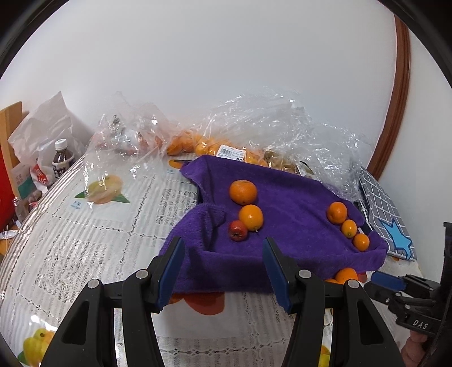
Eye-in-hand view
the small red fruit at (238, 230) grip opening ... 0.02m
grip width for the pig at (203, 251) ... not found
purple towel (x, y) ... (282, 226)
